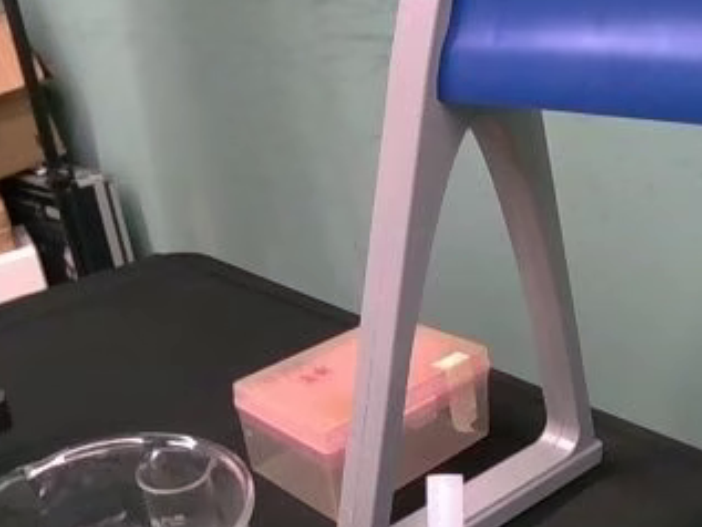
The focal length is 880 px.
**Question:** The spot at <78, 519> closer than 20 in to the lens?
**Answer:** yes

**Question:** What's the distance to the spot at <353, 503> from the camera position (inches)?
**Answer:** 14.1

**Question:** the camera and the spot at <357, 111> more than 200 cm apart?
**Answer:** no

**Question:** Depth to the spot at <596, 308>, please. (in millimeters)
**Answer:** 855

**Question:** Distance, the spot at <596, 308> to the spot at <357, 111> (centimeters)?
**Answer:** 40.5

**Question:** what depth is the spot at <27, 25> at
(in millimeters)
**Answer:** 1921

